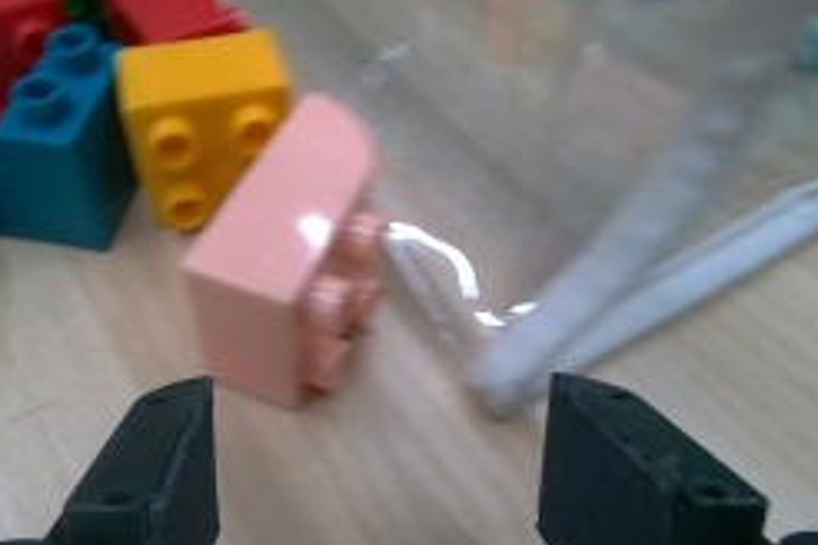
Operator: If the gripper were lined up over the blue brick at pixel 54,144 but meant to reach the yellow brick at pixel 204,121, which way should it shift in the image, left or right?
Robot: right
Operator: If this shot were displayed unmirrored, unlike a selfie preview, is the yellow brick at pixel 204,121 on the left or right of the blue brick at pixel 54,144?
Robot: right
